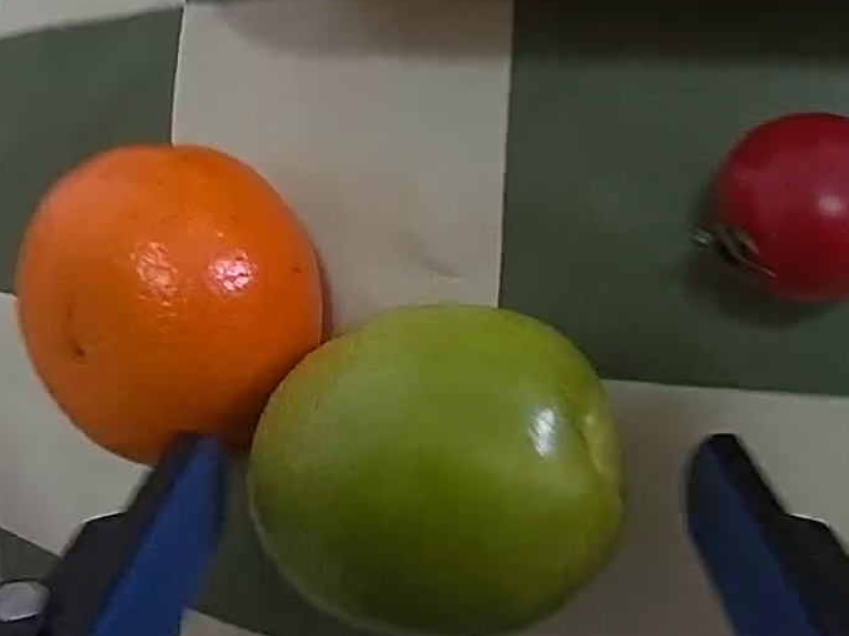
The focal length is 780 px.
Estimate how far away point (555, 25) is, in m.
0.142
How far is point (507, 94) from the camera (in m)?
0.145
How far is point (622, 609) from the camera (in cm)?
13.9
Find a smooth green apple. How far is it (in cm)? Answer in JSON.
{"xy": [433, 467], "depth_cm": 9.9}
